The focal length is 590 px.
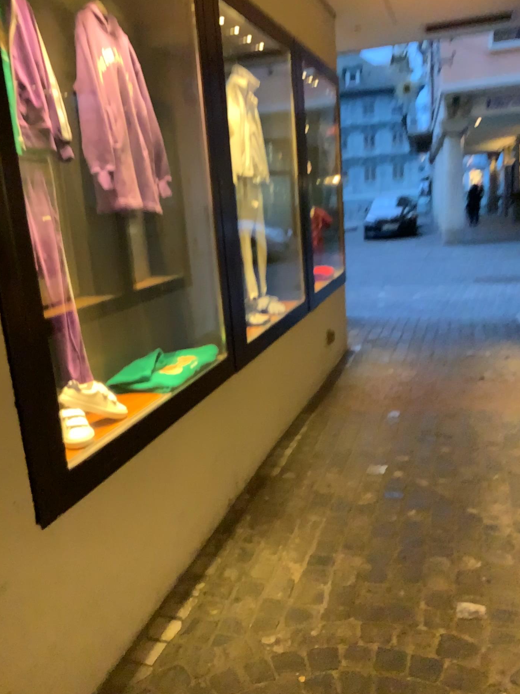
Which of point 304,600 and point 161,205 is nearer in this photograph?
point 304,600

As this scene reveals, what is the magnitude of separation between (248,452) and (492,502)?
1105mm

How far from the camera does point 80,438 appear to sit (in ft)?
5.45

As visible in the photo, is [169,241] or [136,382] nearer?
[136,382]

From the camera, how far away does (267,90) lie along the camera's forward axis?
131 inches

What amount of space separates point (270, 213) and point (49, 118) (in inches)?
83.6

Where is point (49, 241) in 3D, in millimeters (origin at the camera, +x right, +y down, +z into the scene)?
(-605, -302, 1702)

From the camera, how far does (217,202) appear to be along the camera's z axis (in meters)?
2.50

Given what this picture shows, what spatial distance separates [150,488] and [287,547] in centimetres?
68

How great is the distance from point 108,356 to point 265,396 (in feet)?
3.71

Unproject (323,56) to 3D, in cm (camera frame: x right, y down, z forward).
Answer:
(47, -213, 433)

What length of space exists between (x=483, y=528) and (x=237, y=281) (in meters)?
1.42

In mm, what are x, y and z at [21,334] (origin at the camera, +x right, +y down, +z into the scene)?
(-538, -29, 1338)

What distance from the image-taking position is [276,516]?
2.57 metres

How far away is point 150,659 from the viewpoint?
178cm

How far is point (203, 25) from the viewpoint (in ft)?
7.58

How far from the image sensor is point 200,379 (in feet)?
7.71

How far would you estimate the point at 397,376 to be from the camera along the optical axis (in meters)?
4.40

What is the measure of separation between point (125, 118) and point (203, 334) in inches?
36.7

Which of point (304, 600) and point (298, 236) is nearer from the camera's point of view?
point (304, 600)

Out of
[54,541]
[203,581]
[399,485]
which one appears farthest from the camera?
[399,485]

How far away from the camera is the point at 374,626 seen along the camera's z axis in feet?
5.97

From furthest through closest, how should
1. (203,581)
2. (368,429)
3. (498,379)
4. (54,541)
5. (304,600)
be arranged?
(498,379)
(368,429)
(203,581)
(304,600)
(54,541)
